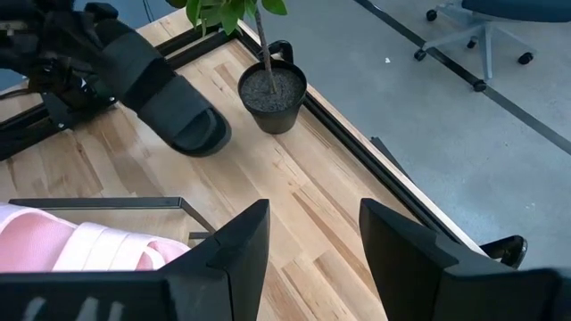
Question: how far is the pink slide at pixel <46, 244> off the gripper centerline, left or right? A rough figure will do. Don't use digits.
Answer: twenty-five centimetres left

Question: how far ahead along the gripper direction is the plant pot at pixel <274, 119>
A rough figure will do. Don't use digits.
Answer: forty-one centimetres

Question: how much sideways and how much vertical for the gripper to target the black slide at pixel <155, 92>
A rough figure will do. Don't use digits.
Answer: twenty centimetres left; zero centimetres up

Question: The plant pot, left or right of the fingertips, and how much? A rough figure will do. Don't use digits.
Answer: four centimetres left

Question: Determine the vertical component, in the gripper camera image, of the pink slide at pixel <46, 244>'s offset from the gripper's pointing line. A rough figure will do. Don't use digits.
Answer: twelve centimetres down

